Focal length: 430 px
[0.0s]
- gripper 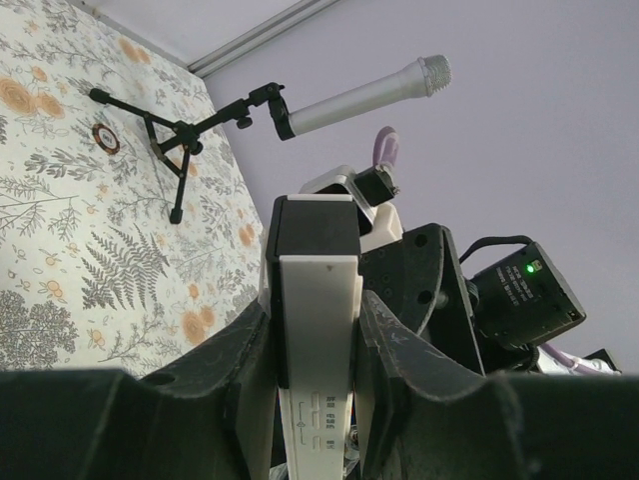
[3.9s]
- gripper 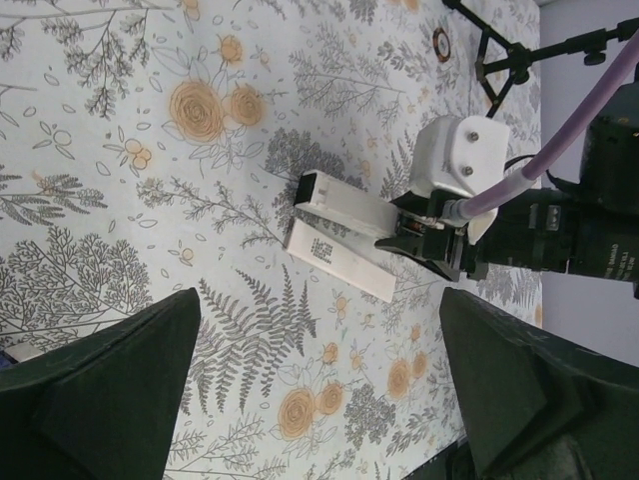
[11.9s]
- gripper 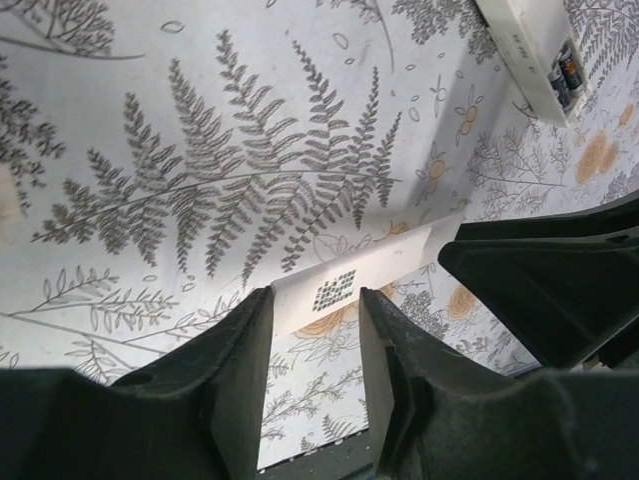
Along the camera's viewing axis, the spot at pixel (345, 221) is 0.215m out.
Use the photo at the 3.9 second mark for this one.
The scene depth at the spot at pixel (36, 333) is 0.215m.
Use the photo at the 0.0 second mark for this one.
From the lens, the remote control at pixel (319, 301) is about 0.106m away.
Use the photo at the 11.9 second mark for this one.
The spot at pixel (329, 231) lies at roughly 0.211m from the camera.
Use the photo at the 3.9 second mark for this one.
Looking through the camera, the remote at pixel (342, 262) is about 0.383m away.
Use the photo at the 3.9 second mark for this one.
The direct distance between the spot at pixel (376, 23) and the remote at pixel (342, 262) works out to 0.242m.
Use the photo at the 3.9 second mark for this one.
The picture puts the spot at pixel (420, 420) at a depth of 0.479m.
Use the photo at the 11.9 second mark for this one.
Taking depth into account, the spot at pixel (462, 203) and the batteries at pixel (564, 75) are 0.091m apart.
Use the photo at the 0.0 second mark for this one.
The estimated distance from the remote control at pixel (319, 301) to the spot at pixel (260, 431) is 0.033m.
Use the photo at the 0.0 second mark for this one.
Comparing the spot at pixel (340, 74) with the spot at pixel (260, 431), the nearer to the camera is the spot at pixel (260, 431).
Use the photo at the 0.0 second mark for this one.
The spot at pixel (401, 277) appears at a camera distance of 0.213m.
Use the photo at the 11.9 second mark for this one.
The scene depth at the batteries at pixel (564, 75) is 0.242m.
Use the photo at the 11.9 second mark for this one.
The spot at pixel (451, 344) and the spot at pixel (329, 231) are 0.195m apart.
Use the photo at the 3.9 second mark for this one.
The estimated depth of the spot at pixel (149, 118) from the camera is 0.259m.
